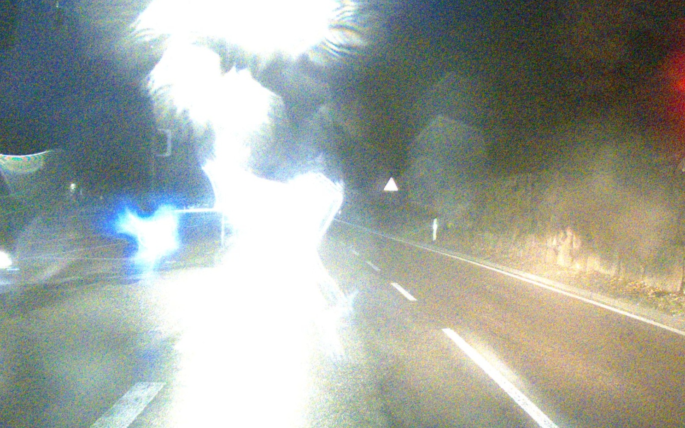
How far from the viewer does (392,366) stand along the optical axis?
7532 millimetres

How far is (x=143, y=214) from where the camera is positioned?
18739 mm

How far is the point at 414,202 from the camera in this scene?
4523cm

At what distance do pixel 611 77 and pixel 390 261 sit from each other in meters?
22.6

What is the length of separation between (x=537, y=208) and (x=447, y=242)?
8.90 metres

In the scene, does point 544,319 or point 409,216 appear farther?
point 409,216

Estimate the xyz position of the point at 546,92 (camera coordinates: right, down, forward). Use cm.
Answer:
(835, -476, 3029)

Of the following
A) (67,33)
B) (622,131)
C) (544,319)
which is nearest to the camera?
(544,319)

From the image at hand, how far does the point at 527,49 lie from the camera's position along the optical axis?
35.6m

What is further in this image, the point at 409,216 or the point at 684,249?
the point at 409,216

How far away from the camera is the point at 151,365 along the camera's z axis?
7.27 metres

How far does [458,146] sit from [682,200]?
3390cm

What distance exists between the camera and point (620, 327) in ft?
32.6

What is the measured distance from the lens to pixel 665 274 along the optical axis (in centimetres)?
1268

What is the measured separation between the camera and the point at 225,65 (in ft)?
86.3

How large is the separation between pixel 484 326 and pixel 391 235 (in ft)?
116

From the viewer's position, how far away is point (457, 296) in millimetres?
13425

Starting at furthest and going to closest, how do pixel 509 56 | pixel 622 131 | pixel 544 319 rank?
pixel 509 56 → pixel 622 131 → pixel 544 319

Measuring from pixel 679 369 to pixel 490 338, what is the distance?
2.25 m

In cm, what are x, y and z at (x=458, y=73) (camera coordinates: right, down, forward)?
(611, -703, 3899)

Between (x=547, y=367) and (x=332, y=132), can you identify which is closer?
(x=547, y=367)

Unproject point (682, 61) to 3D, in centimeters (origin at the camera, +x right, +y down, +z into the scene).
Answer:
(942, -404, 2045)

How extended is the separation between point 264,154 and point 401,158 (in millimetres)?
19439
